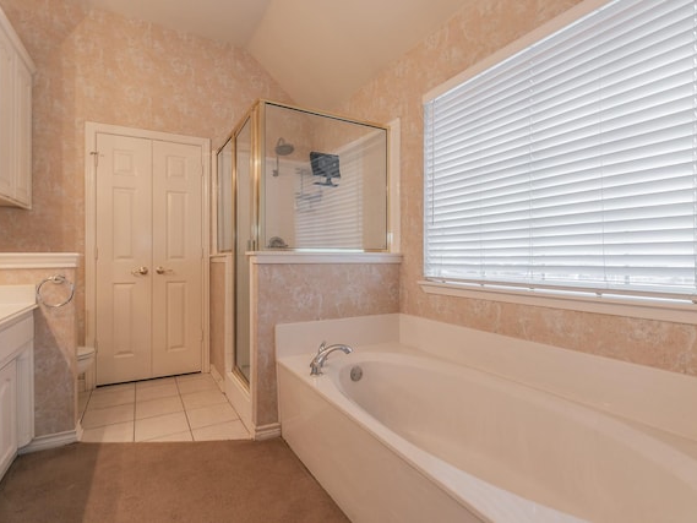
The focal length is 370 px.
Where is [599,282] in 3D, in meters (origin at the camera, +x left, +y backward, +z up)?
(-0.96, -1.43, -0.08)

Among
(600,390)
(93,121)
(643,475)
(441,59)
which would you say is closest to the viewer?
(643,475)

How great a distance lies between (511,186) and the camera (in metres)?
1.76

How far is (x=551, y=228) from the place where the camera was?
158 centimetres

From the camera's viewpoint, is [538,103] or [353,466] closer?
[353,466]

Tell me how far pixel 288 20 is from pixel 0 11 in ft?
5.70

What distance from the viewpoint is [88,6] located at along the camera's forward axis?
282 cm

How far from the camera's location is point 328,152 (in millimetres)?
2427

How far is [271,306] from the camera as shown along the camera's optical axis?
2036 mm

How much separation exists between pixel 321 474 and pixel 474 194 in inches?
60.8

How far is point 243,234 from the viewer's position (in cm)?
240

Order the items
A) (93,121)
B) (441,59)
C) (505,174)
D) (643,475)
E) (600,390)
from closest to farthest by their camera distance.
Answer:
(643,475) < (600,390) < (505,174) < (441,59) < (93,121)

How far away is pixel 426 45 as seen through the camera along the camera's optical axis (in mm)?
2232

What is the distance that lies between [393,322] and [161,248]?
204 cm

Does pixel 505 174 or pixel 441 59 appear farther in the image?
pixel 441 59

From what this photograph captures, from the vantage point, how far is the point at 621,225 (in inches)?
53.6

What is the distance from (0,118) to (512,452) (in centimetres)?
316

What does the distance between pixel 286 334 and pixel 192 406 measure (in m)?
1.04

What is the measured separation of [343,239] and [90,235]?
6.58 ft

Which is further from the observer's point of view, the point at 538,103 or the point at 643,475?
the point at 538,103

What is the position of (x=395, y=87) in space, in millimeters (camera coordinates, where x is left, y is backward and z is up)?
(-315, -2519, 1187)

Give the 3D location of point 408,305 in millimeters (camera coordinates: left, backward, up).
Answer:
(-390, -2415, -288)

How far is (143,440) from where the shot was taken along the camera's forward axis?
6.66ft
